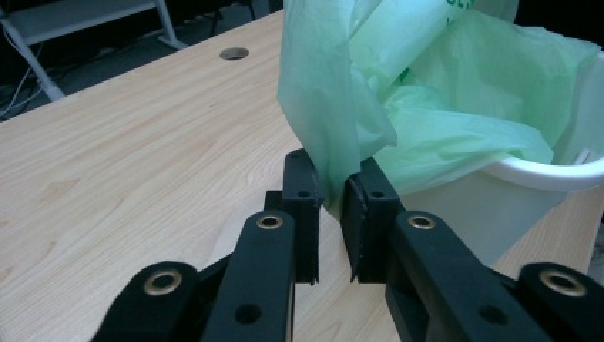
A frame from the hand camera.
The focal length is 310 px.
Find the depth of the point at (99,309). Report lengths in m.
0.229 metres
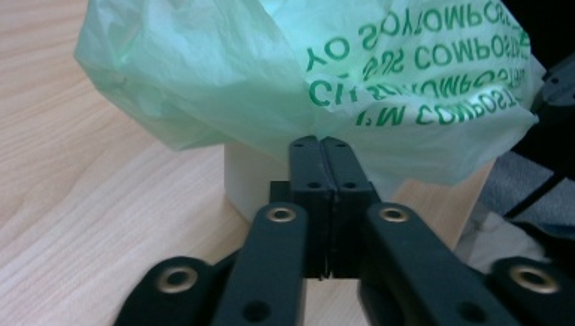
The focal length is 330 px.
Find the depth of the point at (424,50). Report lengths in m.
0.138 metres
